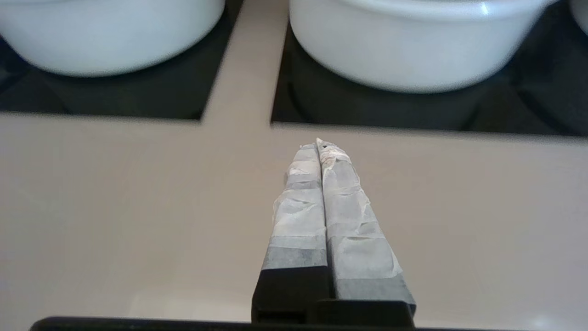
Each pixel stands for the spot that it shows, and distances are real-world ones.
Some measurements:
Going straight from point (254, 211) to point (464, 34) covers 10.8 inches.
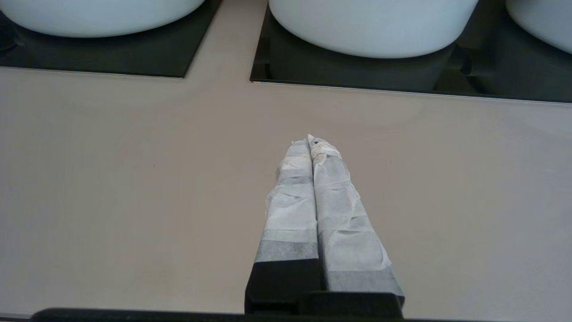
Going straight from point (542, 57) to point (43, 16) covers 27.2 inches.
